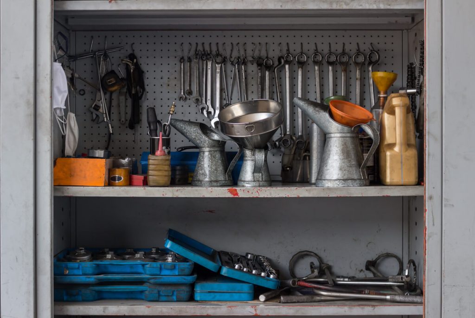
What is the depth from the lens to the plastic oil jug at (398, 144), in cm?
134.8
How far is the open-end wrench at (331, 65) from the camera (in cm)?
168.1
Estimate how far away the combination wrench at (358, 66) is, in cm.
167.7
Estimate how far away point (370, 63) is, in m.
1.677
